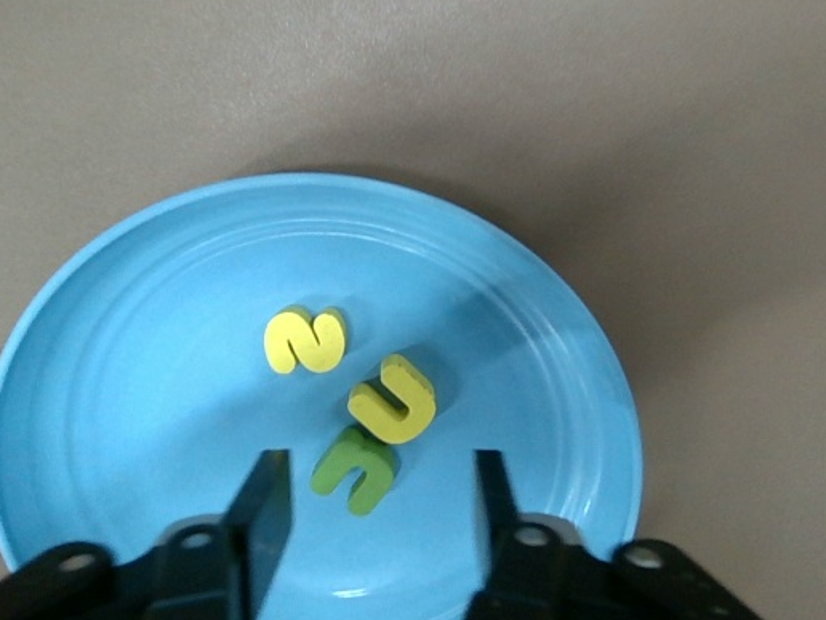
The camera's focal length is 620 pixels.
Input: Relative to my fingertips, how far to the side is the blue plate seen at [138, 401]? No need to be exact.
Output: left: 8 centimeters
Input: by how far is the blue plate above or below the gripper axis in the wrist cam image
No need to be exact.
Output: up: 1 centimeter
